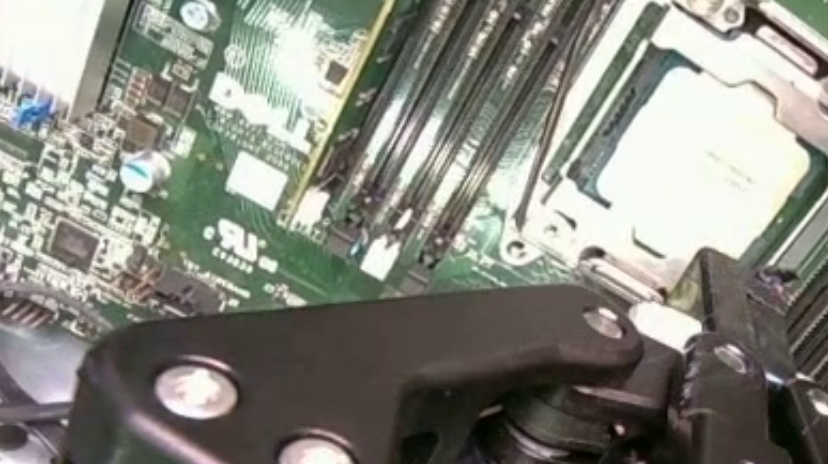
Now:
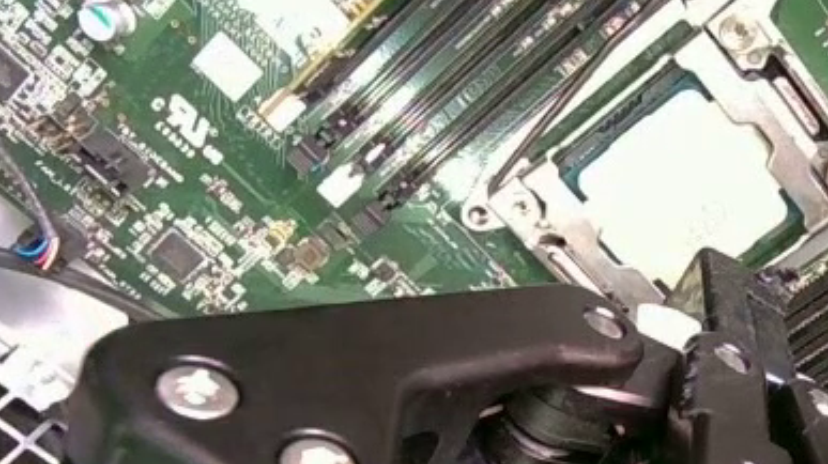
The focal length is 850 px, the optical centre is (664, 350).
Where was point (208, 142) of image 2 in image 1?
[261, 254]
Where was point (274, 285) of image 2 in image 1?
hidden
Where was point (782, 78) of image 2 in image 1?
[764, 27]
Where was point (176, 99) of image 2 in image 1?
[223, 223]
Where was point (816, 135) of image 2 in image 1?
[816, 73]
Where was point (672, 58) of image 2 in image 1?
[650, 42]
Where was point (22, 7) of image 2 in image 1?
[76, 183]
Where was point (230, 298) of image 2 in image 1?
hidden
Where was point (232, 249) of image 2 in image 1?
hidden
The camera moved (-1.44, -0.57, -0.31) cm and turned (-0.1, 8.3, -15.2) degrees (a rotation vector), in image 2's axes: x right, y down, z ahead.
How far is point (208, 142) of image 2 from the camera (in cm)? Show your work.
Same point in image 1: (261, 254)
Lens distortion: small
Corrected for the turn = (261, 254) rotated by (0.1, -8.3, 15.2) degrees = (144, 117)
Shift in x = 144 - 208 = -64 px
Pixels from centre = 144 - 664 = -520 px
Depth = (focal length · move right - pixels from centre · move ahead) / shift = (850 · (-1.44) - (-520) · (-0.31)) / (-64) = (-1224 - 161.2) / (-64) = -1385.2 / (-64) = 21.6 cm
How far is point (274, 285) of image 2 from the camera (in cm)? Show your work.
Same point in image 1: hidden, so can't triangulate
Depth ≈ 23.7 cm
